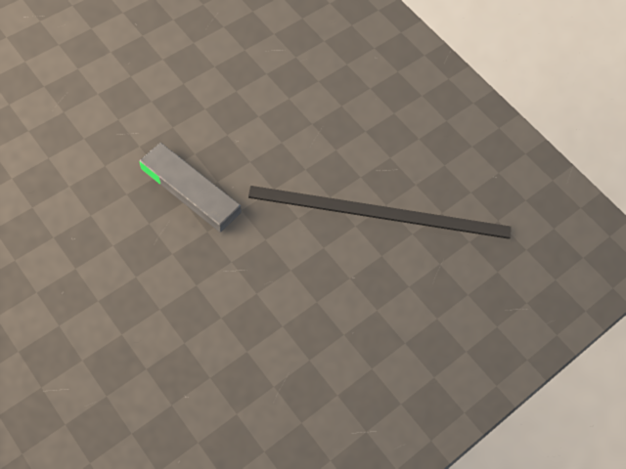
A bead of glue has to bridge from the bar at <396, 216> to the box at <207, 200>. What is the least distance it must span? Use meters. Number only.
0.015
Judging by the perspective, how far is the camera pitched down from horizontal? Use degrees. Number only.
63
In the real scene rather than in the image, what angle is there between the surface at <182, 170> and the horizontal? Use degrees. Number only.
0
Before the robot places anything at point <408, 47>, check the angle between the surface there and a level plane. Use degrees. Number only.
0
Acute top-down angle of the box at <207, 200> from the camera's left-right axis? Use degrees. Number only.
40
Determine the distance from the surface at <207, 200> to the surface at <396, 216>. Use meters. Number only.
0.154
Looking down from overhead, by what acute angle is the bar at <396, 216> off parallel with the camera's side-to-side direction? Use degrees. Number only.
8
